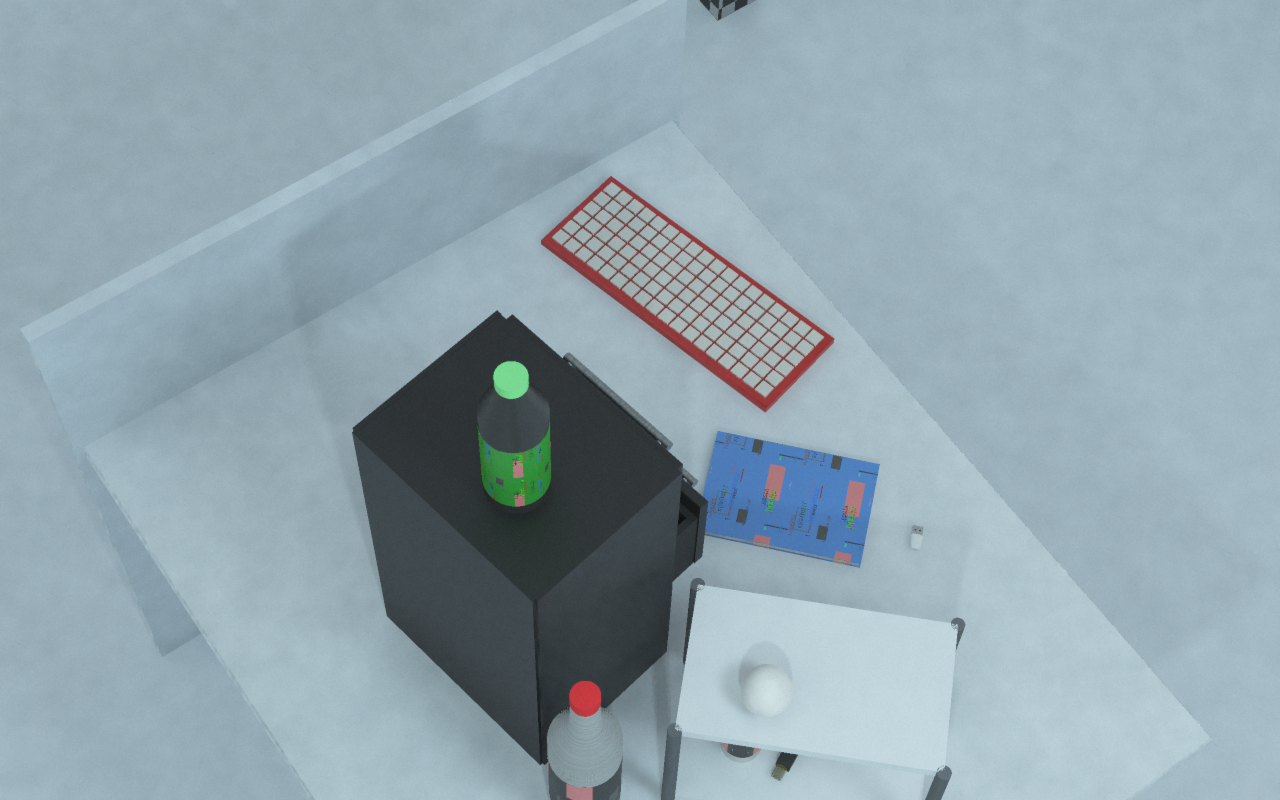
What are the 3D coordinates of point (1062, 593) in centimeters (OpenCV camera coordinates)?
(47.9, 21.9, 246.9)

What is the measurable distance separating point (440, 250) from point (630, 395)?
1.016 feet

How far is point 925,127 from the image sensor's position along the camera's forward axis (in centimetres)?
354.5

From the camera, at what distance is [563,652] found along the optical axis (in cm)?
214.1

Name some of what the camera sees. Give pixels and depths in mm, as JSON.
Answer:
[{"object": "bottle", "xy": [585, 749], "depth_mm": 2132}, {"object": "keyboard", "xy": [688, 293], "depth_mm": 2637}]

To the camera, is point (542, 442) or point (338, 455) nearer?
point (542, 442)

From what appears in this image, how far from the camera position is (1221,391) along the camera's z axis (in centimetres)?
331.0

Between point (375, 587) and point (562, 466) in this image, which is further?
point (375, 587)

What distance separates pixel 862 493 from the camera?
8.249 ft

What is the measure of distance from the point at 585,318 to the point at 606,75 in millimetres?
293

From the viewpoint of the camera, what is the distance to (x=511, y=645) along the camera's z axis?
2.130 metres

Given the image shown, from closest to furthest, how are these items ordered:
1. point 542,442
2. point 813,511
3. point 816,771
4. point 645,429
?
point 542,442, point 645,429, point 816,771, point 813,511

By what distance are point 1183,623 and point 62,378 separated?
5.321 ft

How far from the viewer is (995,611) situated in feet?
8.057

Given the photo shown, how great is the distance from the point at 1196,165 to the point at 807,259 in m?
0.665

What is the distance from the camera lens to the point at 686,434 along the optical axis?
2.560m

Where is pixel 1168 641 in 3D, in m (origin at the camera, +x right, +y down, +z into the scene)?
(0.753, 0.344, 3.103)

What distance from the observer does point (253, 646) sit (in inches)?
95.04
